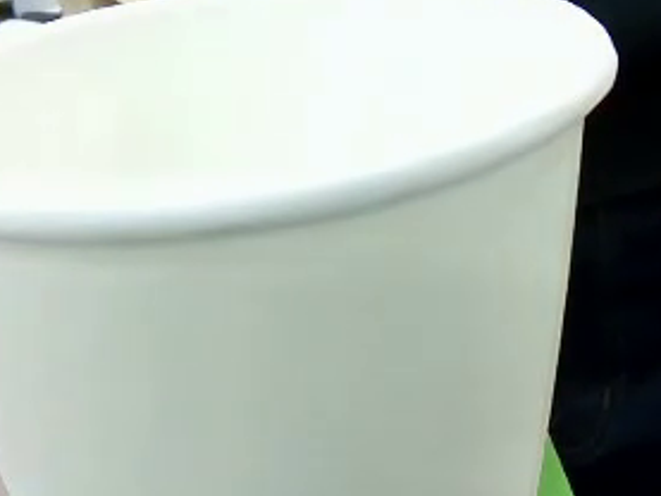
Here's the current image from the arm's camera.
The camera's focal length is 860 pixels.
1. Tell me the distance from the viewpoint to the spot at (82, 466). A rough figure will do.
8 centimeters.
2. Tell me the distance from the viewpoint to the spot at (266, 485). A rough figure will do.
7 centimeters.
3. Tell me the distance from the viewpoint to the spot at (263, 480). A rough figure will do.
7 centimeters.
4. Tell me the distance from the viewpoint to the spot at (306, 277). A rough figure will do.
6 centimeters.
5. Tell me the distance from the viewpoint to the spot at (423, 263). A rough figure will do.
7 centimeters.
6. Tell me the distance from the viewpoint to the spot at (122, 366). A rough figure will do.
7 centimeters.
